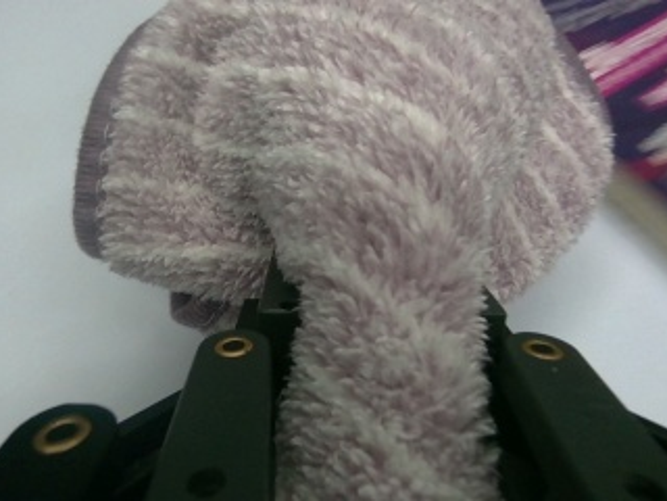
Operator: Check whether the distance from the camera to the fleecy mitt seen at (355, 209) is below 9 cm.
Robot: yes
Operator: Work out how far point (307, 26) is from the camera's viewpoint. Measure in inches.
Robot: Point (307, 26) sits about 3.1 in away.
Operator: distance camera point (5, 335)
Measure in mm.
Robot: 144 mm, roughly.
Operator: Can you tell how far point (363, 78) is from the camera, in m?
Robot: Point (363, 78) sits about 0.075 m away.
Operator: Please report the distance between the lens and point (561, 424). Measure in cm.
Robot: That's 5.4 cm.
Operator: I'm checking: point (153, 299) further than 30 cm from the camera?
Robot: no
